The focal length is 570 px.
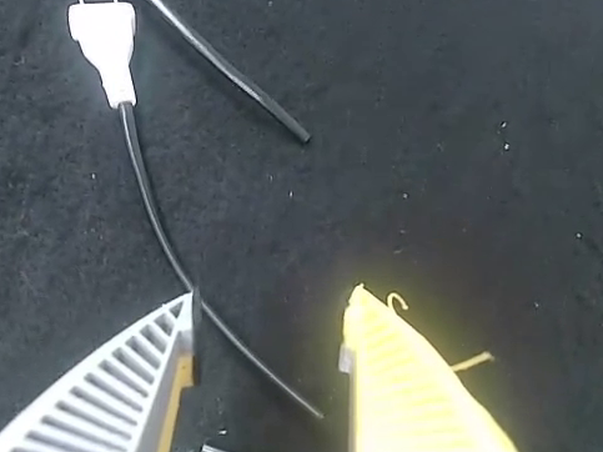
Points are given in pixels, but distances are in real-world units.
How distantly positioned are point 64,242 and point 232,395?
0.235 ft

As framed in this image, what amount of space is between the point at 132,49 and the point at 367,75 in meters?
0.09

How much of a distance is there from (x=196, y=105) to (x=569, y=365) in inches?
6.36

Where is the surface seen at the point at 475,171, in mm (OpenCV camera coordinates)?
(68, -21, 229)

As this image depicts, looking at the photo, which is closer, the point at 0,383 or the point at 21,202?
the point at 0,383

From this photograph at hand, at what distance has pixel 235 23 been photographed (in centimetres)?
22.9

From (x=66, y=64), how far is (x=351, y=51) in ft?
0.37

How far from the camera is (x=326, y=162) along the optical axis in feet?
0.70

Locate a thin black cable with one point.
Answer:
(159, 229)

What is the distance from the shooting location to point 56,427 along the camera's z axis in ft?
0.27

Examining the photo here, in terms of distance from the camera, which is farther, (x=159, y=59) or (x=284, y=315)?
(x=159, y=59)

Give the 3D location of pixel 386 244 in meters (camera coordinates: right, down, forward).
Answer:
(0.030, 0.006, 0.207)

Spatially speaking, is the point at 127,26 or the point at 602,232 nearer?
the point at 127,26

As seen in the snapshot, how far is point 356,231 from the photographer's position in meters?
0.21

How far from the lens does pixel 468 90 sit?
245 mm

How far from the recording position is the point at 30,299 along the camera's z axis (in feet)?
0.55

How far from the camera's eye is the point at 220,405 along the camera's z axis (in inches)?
6.71

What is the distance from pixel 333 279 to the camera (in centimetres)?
19.6
